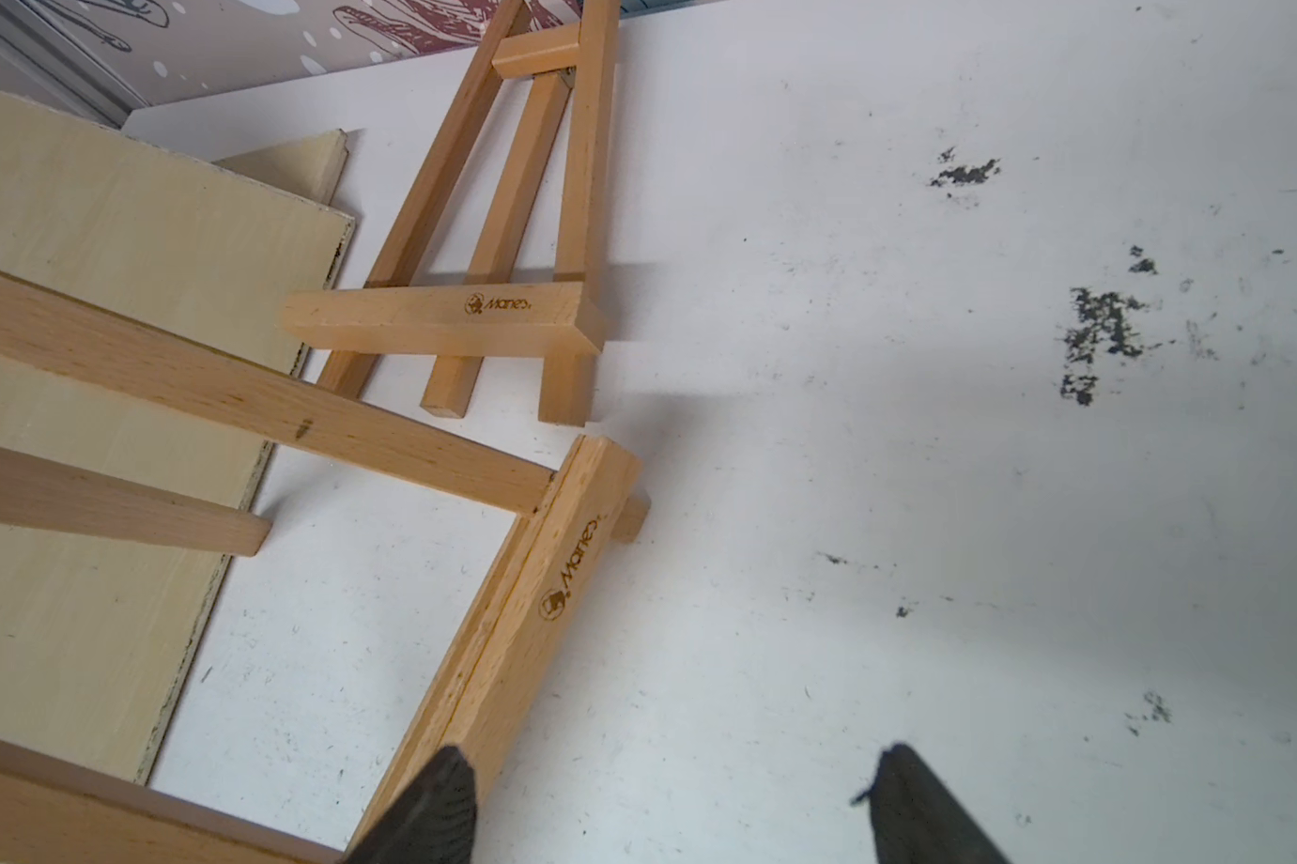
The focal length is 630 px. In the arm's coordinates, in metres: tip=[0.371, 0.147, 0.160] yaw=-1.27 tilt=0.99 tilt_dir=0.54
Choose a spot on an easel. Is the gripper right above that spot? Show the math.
Easel: pixel (546, 602)
Going straight down, the gripper lands at: (819, 780)
Error right in the picture ≈ -0.075 m
Error up in the picture ≈ 0.047 m
Picture right, in the arm's axes = (cos(yaw), sin(yaw)) = (cos(-1.27), sin(-1.27)) = (0.296, -0.955)
Picture up, in the arm's axes = (-sin(yaw), cos(yaw)) = (0.955, 0.296)
Move = error right * picture right + error up * picture up = -0.075 * (0.296, -0.955) + 0.047 * (0.955, 0.296) = (0.023, 0.086) m
New position = tip + move = (0.371, 0.147) + (0.023, 0.086) = (0.394, 0.233) m
Distance to move = sqrt(0.023^2 + 0.086^2) = 0.089 m
Lined up (within 0.02 m)? 0.089 >= 0.02, so no
